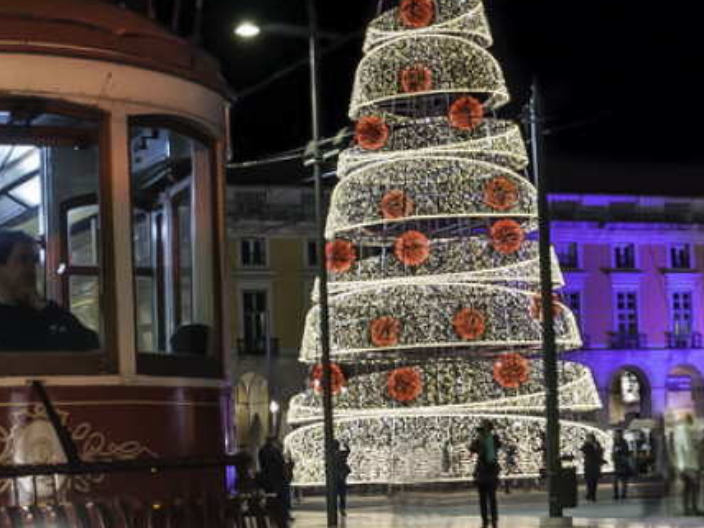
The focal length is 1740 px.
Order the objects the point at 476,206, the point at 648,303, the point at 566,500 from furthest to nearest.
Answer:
the point at 648,303, the point at 476,206, the point at 566,500

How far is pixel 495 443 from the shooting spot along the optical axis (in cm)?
2440

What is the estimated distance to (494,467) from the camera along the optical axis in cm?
2389

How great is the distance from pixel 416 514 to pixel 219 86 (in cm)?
2563

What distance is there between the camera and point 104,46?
6.92 meters

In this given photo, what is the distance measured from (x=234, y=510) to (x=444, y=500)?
33.5 m

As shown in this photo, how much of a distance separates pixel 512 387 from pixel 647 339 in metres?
46.0

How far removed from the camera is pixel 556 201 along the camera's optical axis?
243 ft

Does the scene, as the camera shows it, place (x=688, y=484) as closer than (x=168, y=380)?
No

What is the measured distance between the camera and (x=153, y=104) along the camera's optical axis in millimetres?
7091

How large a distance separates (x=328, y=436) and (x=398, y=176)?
7518 mm

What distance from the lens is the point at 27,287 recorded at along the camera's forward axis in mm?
6802

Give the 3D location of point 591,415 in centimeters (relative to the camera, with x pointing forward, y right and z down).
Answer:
(7053, 970, 614)

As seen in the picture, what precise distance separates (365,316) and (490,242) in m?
2.81

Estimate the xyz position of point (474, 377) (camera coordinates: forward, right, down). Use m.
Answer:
(32.72, 2.30, 2.13)

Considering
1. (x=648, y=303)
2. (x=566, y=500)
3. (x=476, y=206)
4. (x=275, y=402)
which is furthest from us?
(x=648, y=303)

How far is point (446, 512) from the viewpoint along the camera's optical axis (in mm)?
32541

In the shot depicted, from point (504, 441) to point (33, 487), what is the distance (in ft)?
87.7

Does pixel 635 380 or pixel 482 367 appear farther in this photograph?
pixel 635 380

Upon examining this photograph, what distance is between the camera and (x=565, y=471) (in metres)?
24.0

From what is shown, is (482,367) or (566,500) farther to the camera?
(482,367)

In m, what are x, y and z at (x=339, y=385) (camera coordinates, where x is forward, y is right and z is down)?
(30.92, -0.22, 2.16)

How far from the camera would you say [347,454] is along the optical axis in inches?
1313
